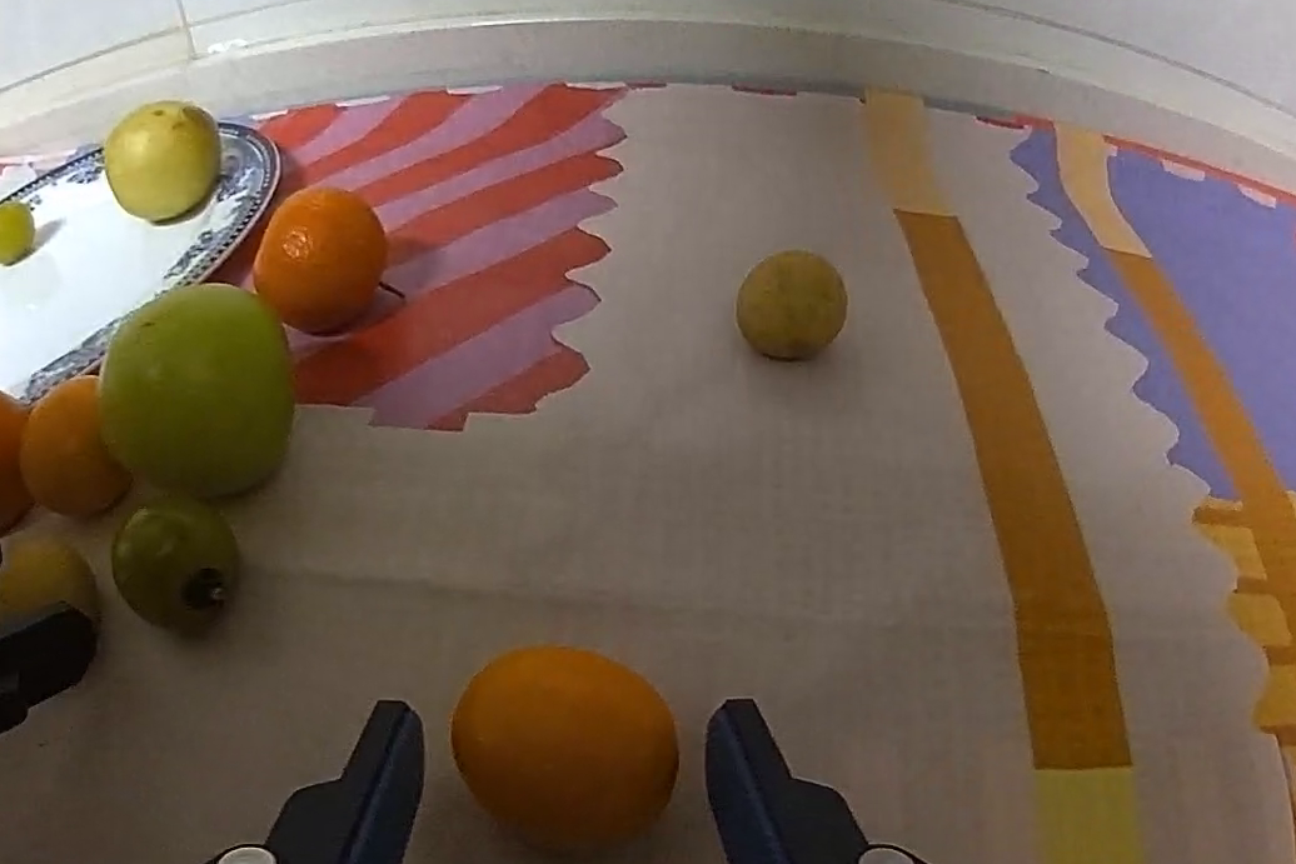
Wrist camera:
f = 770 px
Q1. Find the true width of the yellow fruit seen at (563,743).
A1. 3.4 centimetres

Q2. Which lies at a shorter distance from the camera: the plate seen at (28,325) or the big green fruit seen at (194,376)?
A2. the big green fruit

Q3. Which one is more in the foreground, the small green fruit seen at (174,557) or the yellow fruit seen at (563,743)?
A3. the yellow fruit

